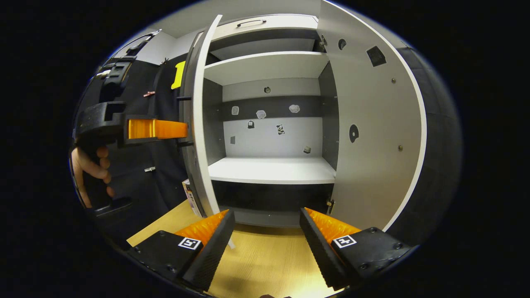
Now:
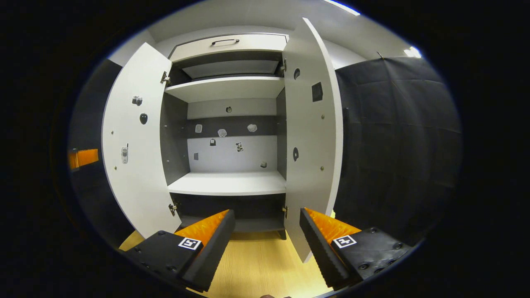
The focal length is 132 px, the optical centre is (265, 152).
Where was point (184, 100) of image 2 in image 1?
[218, 83]
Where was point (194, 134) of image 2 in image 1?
[230, 117]
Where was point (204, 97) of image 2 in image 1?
[239, 78]
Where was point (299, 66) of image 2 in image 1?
[343, 36]
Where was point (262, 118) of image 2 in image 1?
[304, 98]
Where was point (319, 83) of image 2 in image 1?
[375, 47]
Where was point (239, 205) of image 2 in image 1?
[276, 195]
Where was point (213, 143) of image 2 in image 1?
[252, 125]
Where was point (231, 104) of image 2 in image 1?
[269, 84]
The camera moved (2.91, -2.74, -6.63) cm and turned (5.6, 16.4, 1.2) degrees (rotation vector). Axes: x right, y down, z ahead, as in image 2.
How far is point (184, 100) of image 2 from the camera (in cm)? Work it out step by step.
In image 1: (218, 83)
Lens distortion: too large to triangulate
Depth by eye ≈ 55.8 cm
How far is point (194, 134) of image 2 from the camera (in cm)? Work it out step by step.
In image 1: (230, 117)
Lens distortion: too large to triangulate
Depth by eye ≈ 64.4 cm
